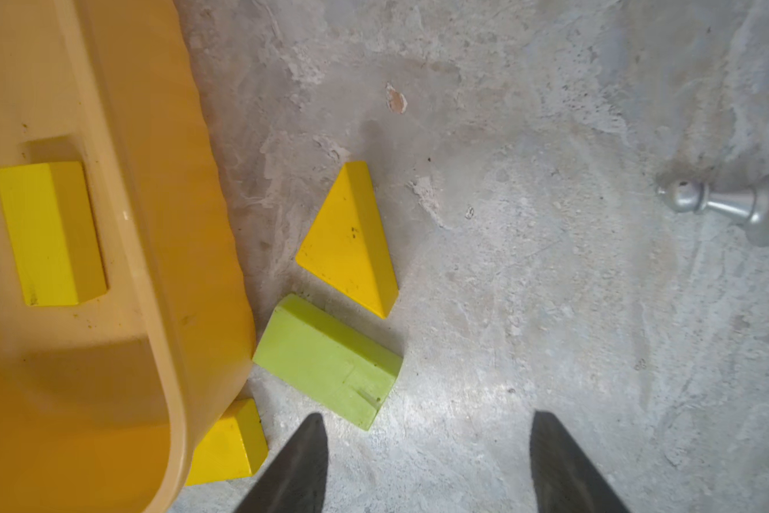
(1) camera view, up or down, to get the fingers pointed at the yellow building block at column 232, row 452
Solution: Down
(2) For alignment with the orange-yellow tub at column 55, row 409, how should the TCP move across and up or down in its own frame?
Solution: Left by 19.4 centimetres, down by 8.8 centimetres
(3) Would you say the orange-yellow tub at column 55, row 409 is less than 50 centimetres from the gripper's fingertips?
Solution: Yes
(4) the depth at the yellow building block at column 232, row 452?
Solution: 18.2 centimetres
